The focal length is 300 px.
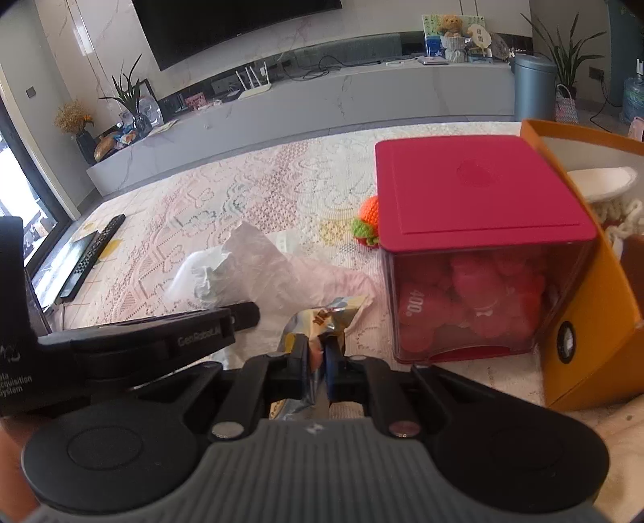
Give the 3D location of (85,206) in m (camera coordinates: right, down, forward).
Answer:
(-2.017, -0.563, 2.022)

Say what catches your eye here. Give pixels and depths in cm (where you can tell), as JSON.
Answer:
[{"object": "red-lidded box", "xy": [475, 225], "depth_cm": 12.6}, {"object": "orange box", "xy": [596, 314]}, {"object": "remote", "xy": [95, 250], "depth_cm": 45.0}, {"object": "red box", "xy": [475, 201], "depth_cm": 13.5}, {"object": "crinkly foil packet", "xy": [322, 322]}]

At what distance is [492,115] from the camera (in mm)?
1300

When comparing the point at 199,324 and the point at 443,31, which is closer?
the point at 199,324

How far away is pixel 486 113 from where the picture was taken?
4.285 feet

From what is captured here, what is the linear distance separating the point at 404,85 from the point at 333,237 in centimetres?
141.1

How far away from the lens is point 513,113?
123.3cm

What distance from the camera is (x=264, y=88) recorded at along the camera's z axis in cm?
147.0

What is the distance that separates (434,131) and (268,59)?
1527 millimetres

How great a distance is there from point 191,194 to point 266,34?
1496 millimetres

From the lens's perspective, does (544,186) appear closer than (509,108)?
Yes

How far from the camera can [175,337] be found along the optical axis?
0.110 meters

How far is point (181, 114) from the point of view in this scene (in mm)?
1718

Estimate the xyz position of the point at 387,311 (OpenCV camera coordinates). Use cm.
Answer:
(5.7, 3.2, 24.1)

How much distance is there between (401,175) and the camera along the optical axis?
165mm

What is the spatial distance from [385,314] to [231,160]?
455 millimetres

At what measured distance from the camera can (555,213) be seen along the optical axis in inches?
4.57

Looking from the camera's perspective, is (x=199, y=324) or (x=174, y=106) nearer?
(x=199, y=324)
